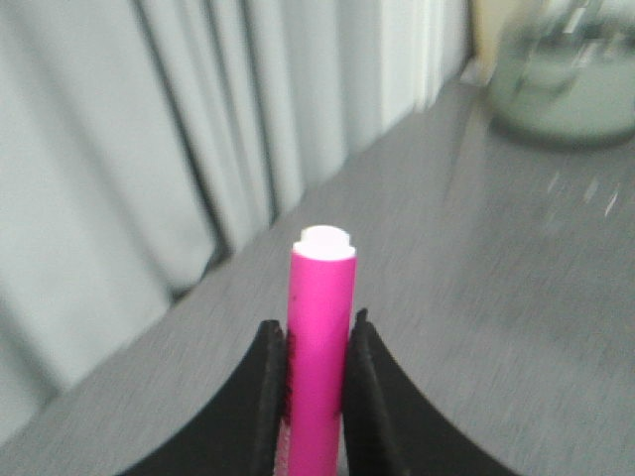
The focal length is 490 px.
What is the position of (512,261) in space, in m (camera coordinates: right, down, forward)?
(0.219, 0.048, 0.555)

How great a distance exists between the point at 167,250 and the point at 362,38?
433 millimetres

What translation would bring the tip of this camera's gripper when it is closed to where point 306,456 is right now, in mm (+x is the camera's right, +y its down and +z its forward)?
(-2, 19, -8)

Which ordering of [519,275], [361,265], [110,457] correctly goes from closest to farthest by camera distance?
1. [110,457]
2. [519,275]
3. [361,265]

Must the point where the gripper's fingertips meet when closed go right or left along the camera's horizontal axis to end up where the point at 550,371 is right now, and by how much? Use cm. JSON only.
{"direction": "right", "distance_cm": 20.2}

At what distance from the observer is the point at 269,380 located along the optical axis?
8.5cm

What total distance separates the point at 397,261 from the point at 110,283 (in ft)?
1.017

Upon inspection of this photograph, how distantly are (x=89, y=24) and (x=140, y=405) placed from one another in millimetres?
336

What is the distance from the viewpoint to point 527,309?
0.492 m

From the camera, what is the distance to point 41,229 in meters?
0.412

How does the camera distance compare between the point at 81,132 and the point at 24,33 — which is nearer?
the point at 24,33

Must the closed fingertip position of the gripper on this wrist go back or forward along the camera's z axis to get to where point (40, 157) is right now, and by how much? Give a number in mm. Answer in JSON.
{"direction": "forward", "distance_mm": 275}

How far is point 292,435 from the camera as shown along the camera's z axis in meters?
0.108

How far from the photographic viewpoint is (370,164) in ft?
2.541

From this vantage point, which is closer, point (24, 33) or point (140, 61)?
point (24, 33)

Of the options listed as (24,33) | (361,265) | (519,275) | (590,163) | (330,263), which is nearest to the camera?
(330,263)

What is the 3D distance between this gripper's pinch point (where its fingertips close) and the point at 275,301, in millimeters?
430

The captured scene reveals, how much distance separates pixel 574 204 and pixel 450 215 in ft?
0.512

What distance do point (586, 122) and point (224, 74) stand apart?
508mm

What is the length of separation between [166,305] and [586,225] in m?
0.501

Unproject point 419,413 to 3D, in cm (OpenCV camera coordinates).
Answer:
(1.6, 3.0, 7.6)

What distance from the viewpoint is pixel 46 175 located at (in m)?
0.400

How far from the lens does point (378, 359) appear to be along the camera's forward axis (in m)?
0.093

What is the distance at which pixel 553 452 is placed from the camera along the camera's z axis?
14.58 inches

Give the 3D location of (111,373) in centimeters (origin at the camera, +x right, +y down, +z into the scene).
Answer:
(-20.1, 15.1, 48.2)

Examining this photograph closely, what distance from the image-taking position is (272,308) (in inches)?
20.92

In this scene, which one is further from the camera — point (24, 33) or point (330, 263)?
point (24, 33)
